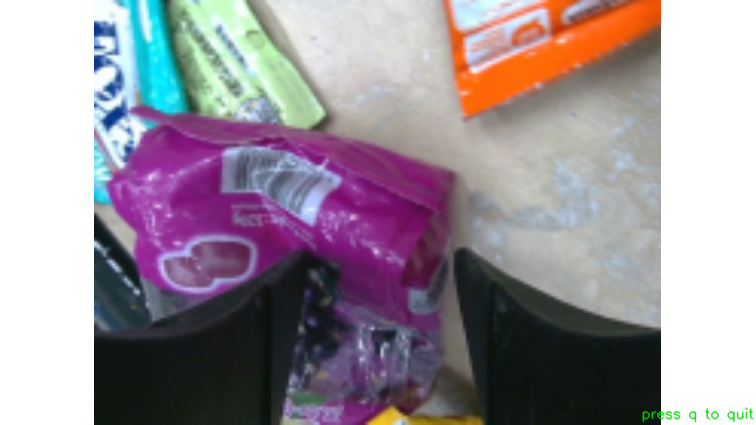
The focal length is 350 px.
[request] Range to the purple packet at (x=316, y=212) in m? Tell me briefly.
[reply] 0.122 metres or so.
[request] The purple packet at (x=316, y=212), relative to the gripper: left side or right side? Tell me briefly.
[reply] Left, that's it.
